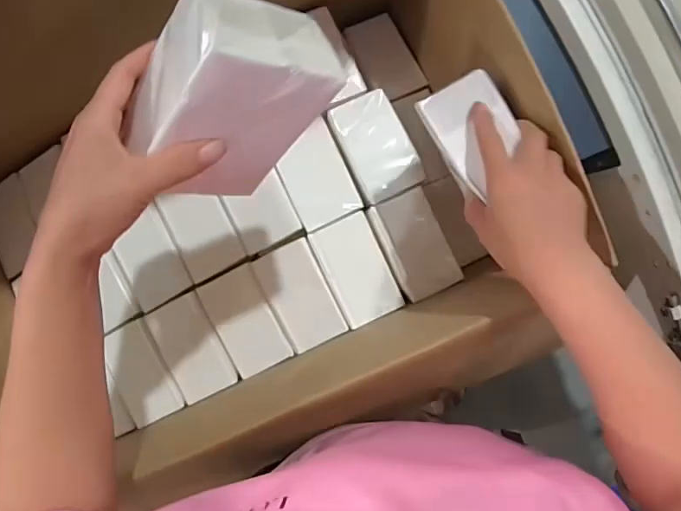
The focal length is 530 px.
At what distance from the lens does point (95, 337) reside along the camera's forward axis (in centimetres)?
30.8

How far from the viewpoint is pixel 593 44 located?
430mm

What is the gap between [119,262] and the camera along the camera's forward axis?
0.585m

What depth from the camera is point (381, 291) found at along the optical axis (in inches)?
23.48

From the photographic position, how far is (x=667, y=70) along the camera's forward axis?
40.3 centimetres

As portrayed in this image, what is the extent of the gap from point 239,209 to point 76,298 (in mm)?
317

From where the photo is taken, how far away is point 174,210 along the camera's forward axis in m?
0.816

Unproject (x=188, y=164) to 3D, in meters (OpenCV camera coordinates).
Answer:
(-0.086, -0.054, 0.292)

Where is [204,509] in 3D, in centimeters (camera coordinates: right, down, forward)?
(-8.1, 14.2, 27.3)

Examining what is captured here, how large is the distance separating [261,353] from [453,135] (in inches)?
12.81

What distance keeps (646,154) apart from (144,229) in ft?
1.744

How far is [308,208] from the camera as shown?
58.8 cm

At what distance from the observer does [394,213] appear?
0.576m

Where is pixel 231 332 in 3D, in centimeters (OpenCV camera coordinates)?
(-12.5, 8.5, 59.2)

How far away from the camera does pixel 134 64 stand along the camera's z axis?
0.963ft
